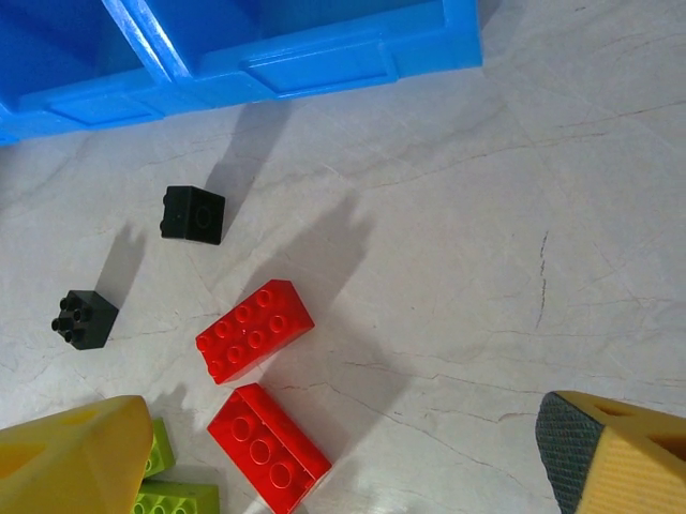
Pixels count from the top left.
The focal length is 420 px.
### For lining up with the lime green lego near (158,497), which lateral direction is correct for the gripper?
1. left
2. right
1

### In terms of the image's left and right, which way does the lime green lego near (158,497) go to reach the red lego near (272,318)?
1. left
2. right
2

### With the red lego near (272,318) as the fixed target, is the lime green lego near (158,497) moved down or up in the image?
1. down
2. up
2

